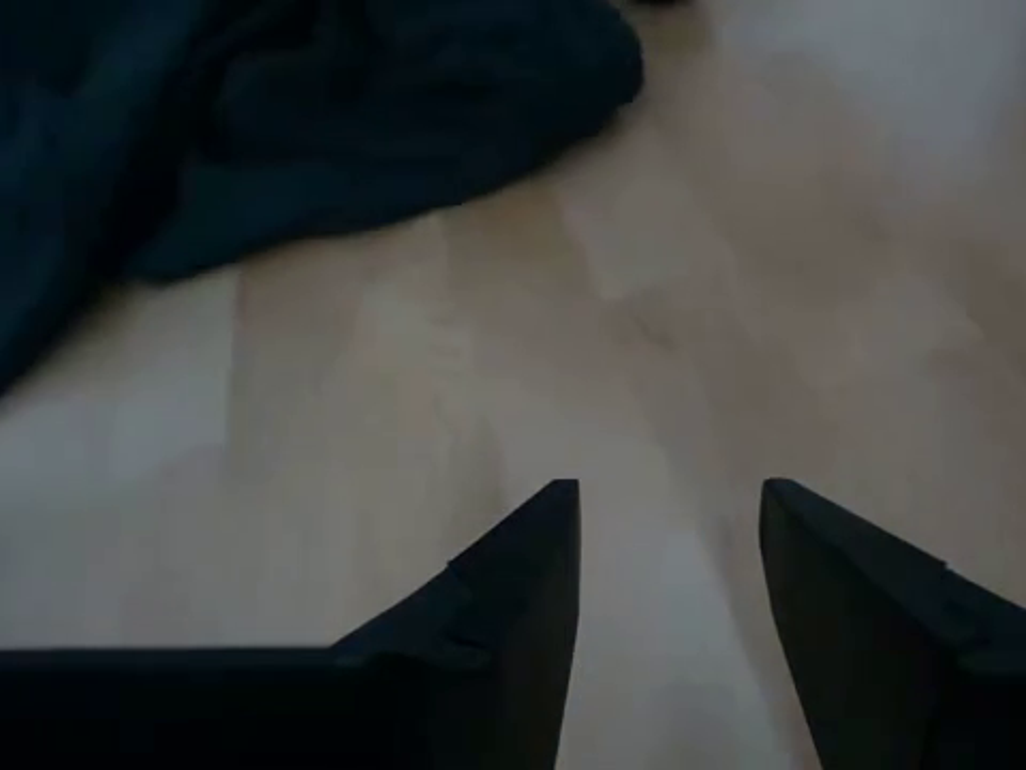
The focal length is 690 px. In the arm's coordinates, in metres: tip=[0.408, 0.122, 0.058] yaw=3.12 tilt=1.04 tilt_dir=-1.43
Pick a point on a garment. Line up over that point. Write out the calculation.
Garment: pixel (167, 135)
Going straight down, the gripper lands at: (723, 624)
Offset right in the image ≈ -0.197 m
Offset up in the image ≈ 0.196 m
Image right, in the arm's axes = (cos(yaw), sin(yaw)) = (cos(3.12), sin(3.12)) = (-1.000, 0.022)
Image up, in the arm's axes = (-sin(yaw), cos(yaw)) = (-0.022, -1.000)
Move = offset right × image right + offset up × image up = -0.197 × (-1.000, 0.022) + 0.196 × (-0.022, -1.000) = (0.193, -0.200) m
Target = tip + move = (0.408, 0.122) + (0.193, -0.200) = (0.601, -0.078) m
Distance to move = √(0.193² + (-0.200)²) = 0.278 m
Already lined up (within 0.02 m)? 0.278 ≥ 0.02, so no
